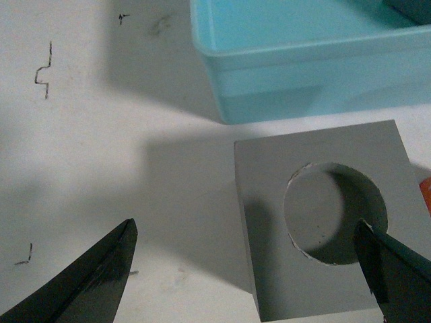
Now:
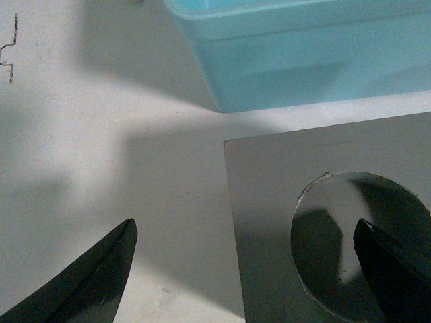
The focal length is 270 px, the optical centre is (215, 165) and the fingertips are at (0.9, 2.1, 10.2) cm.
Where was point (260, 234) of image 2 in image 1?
[262, 209]
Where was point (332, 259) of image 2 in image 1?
[313, 227]
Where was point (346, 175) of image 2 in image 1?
[322, 165]
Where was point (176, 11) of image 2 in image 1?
[202, 51]
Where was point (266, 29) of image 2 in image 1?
[264, 64]
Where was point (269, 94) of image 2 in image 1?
[265, 110]
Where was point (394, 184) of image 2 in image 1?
[355, 171]
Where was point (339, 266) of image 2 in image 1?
[318, 233]
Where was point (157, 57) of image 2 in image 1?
[172, 78]
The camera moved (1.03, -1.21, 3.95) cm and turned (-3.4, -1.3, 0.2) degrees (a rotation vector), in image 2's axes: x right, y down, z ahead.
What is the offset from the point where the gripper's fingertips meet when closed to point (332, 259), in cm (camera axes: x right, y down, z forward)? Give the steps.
Match in image 1: (313, 227)
Lens distortion: small
With the camera's turn undone = (313, 227) rotated by (3.4, 1.3, -0.2) degrees = (319, 210)
Shift in y = 210 − 259 = -49 px
Pixels from centre = 210 − 165 = 45 px
Depth = (focal length × move down − pixels from centre × move ahead) ÷ shift = (270 × (-1.21) − 45 × 3.95) ÷ (-49) = (-326.7 − 177.75) ÷ (-49) = -504.45 ÷ (-49) = 10.3 cm
Right of the camera = (x − centre x) × depth ÷ focal length = (332 − 215) × 10.3 ÷ 270 = 4.5 cm
Down from the camera = (y − centre y) × depth ÷ focal length = (259 − 165) × 10.3 ÷ 270 = 3.6 cm
From the fingertips = (right, down, depth) − fingertips = (4.5, 3.6, 10.3) − (0.9, 2.1, 10.2) = (3.6, 1.5, 0.1) cm
Between the fingers? maybe
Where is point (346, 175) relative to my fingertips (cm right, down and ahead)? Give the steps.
Match in image 1: (322, 165)
Lens distortion: small
With the camera's turn undone = (322, 165) rotated by (3.4, 1.3, -0.2) degrees = (329, 148)
Shift in y = 148 − 175 = -27 px
Pixels from centre = 148 − 165 = -17 px
Depth = (focal length × move down − pixels from centre × move ahead) ÷ shift = (270 × (-1.21) − (-17) × 3.95) ÷ (-27) = (-326.7 − (-67.15)) ÷ (-27) = -259.55 ÷ (-27) = 9.6 cm
Right of the camera = (x − centre x) × depth ÷ focal length = (346 − 215) × 9.6 ÷ 270 = 4.7 cm
Down from the camera = (y − centre y) × depth ÷ focal length = (175 − 165) × 9.6 ÷ 270 = 0.4 cm
From the fingertips = (right, down, depth) − fingertips = (4.7, 0.4, 9.6) − (0.9, 2.1, 10.2) = (3.8, -1.7, -0.6) cm
Between the fingers? no
